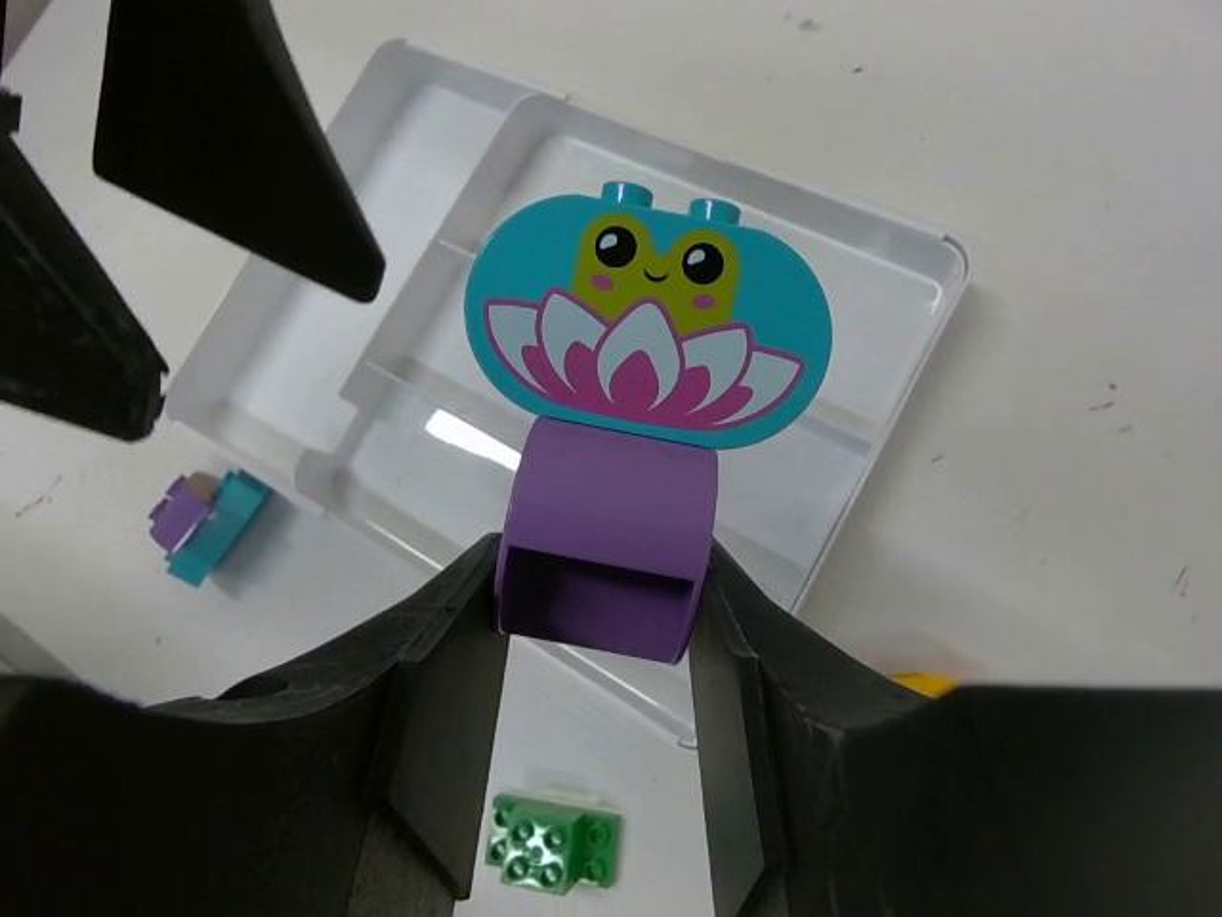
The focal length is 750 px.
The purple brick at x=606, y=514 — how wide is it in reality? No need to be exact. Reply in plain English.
To grasp the purple brick at x=606, y=514, the gripper must open about 3cm.
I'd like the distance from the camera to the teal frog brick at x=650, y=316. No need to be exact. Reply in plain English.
The teal frog brick at x=650, y=316 has a depth from the camera of 12cm.
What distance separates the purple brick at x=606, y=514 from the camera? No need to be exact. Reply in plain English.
The camera sees the purple brick at x=606, y=514 at a depth of 12cm.
